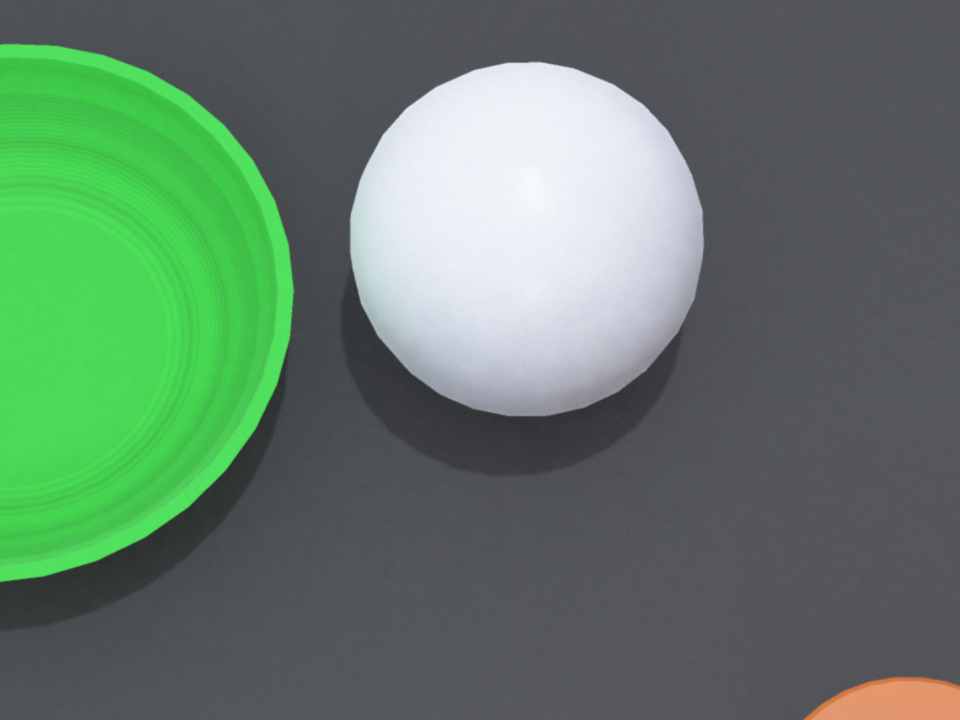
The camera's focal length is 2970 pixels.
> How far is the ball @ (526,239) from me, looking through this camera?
21.1 in
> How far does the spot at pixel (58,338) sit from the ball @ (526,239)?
4.4 in
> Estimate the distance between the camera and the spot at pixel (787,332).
23.6 in
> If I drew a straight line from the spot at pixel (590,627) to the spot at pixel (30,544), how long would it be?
4.3 in
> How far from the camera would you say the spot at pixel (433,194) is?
21.3 in
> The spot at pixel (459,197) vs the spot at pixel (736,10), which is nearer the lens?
the spot at pixel (459,197)
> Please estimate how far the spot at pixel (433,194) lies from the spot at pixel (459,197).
0.2 in
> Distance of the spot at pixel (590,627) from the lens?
22.6 in
